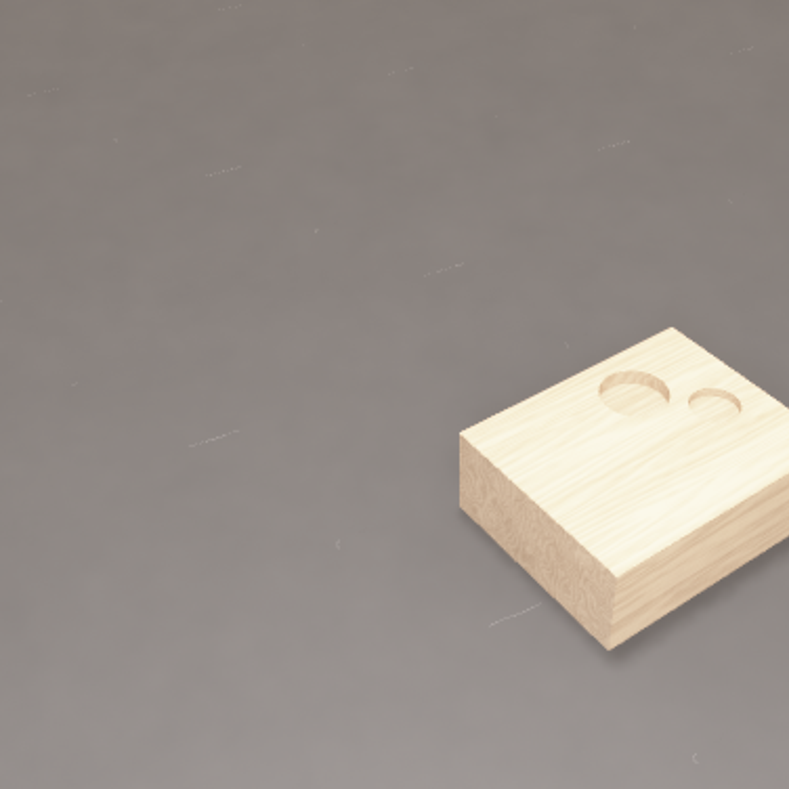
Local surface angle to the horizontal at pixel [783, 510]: 90°
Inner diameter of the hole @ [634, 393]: 35 mm
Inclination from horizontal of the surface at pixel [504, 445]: 0°
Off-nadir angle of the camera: 50°
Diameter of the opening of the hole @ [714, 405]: 26 mm
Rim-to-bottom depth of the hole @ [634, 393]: 8 mm
